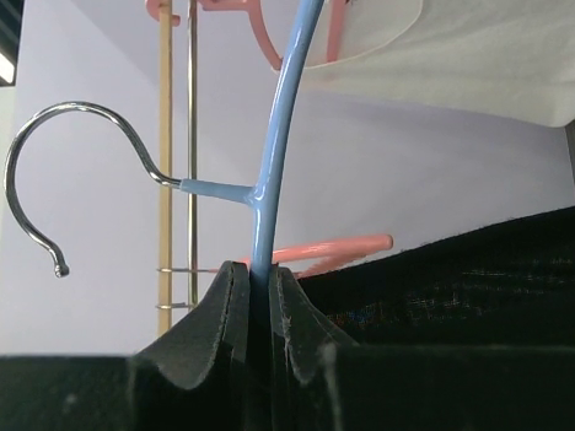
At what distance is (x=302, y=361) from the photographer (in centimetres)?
7.4

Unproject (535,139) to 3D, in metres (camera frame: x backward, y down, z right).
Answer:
(-0.789, -0.123, 0.399)

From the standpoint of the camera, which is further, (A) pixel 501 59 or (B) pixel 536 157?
(B) pixel 536 157

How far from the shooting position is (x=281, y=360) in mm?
75

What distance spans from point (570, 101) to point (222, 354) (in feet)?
2.48

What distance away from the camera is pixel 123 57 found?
2.621 feet

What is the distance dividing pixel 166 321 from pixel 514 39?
1.745 ft

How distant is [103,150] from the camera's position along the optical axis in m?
0.78

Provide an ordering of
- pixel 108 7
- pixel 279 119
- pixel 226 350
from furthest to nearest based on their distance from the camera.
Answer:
pixel 108 7
pixel 279 119
pixel 226 350

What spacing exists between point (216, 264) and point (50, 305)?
0.884 ft

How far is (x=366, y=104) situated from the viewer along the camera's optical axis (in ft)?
2.63

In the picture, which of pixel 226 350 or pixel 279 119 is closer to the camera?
pixel 226 350

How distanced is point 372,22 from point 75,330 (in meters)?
0.62

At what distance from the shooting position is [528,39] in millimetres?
597

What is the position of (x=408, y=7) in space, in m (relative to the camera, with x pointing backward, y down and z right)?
(-0.560, -0.240, 0.139)

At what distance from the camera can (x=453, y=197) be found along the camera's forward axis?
30.42 inches

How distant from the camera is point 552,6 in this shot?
54.5 centimetres

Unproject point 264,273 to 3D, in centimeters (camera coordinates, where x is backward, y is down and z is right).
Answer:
(-13.8, 1.6, -0.7)

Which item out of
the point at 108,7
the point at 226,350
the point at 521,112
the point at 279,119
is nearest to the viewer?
the point at 226,350

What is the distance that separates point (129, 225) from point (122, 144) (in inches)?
5.31

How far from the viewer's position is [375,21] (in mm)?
596

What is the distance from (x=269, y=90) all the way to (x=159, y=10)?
0.975 feet

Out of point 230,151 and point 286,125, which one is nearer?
point 286,125
